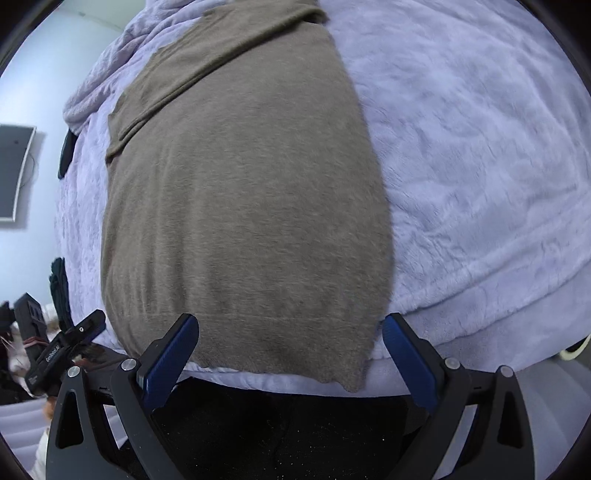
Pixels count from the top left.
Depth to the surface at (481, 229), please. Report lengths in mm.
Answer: 93 millimeters
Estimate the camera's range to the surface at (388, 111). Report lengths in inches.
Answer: 4.4 inches
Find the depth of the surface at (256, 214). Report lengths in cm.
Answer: 14.6 centimeters
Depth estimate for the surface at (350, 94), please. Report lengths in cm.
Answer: 12.1 centimeters
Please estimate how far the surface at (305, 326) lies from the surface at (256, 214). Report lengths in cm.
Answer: 7.7 centimeters
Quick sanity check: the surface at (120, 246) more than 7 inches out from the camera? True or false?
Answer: True
